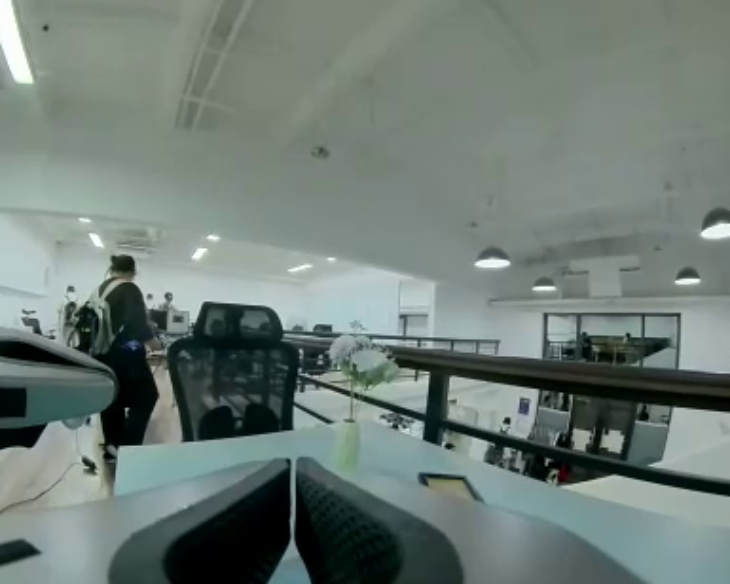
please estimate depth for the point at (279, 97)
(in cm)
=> About 263.3 centimetres.
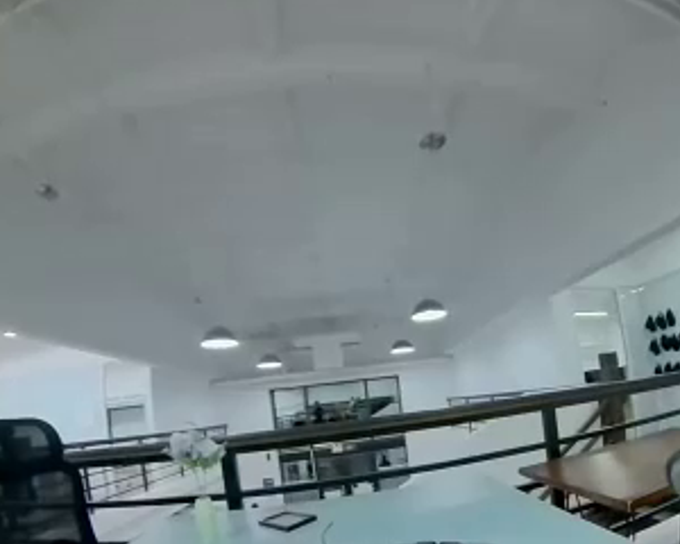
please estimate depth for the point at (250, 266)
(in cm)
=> About 484.2 centimetres.
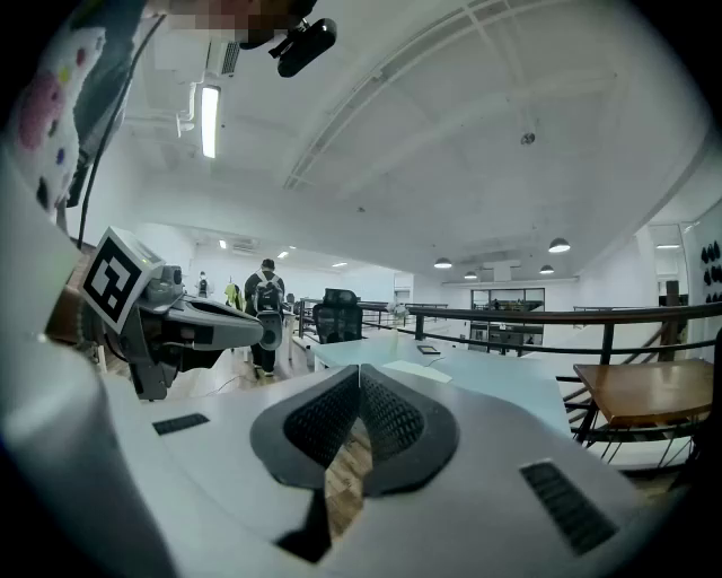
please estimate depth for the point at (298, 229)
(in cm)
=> About 339.9 centimetres.
